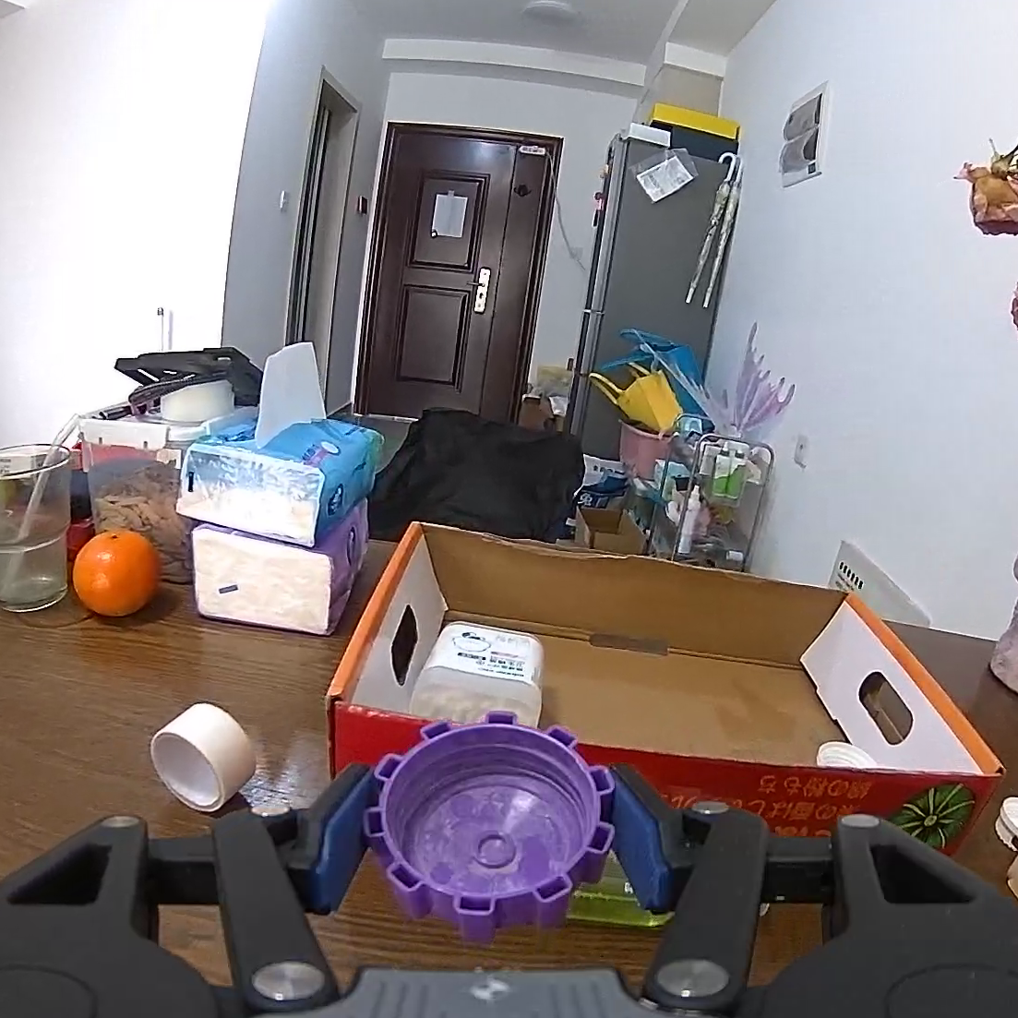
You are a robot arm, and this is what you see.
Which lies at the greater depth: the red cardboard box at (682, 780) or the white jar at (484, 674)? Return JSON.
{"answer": "white jar"}
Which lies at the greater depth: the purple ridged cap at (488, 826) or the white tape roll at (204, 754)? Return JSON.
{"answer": "white tape roll"}
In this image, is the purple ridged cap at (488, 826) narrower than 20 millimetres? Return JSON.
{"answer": false}
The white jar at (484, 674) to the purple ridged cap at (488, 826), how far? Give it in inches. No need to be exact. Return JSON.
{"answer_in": 8}
